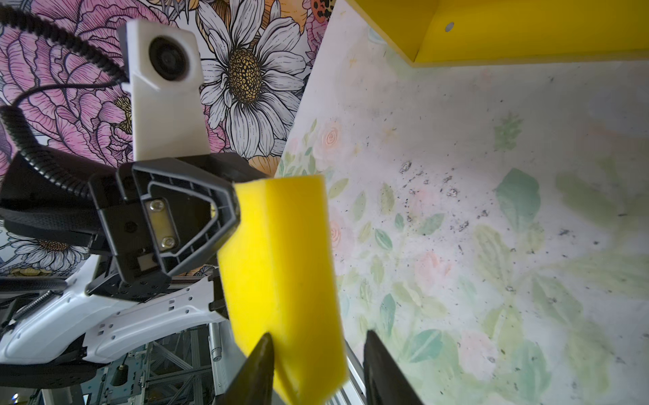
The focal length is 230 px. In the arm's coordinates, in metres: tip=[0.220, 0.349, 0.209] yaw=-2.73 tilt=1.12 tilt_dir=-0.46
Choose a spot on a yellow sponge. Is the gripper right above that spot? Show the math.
Yellow sponge: at (278, 279)
Spot straight below the gripper: (486, 311)
Gap right in the image ≈ 0.007 m (measured in the arm's xy plane; from this camera angle, the point appears left of the landing spot)
Gap up in the image ≈ 0.024 m
Image right, in the arm's axes = (cos(yaw), sin(yaw)) = (cos(-2.73), sin(-2.73)) = (-0.916, -0.400)
Image up, in the arm's axes = (-sin(yaw), cos(yaw)) = (0.400, -0.916)
Move = gap right × image right + gap up × image up = 0.007 × (-0.916, -0.400) + 0.024 × (0.400, -0.916) = (0.003, -0.025) m
New position = tip + move = (0.220, 0.349) + (0.003, -0.025) = (0.223, 0.324) m
Length of the move = √(0.003² + (-0.025)²) = 0.025 m
Lined up (within 0.02 m)? 0.025 ≥ 0.02, so no
